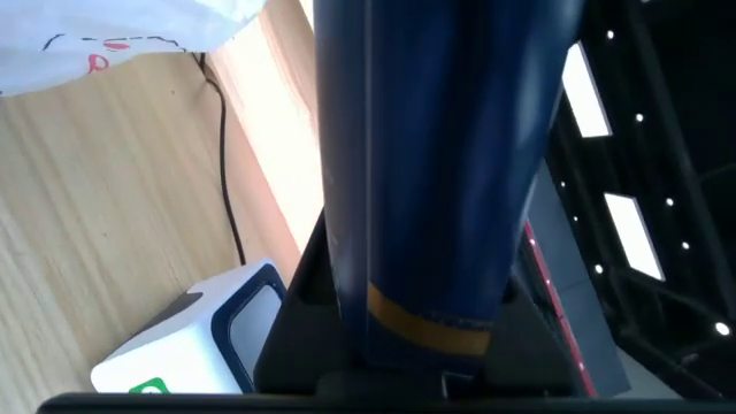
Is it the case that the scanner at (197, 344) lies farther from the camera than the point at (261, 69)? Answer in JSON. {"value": false}
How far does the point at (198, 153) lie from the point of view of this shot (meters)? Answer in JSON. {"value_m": 0.378}
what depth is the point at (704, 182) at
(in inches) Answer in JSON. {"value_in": 104.8}
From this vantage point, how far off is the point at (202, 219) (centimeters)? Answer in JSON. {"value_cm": 32.9}
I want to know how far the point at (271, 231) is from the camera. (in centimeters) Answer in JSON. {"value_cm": 47.9}
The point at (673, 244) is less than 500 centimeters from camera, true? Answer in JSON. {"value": true}
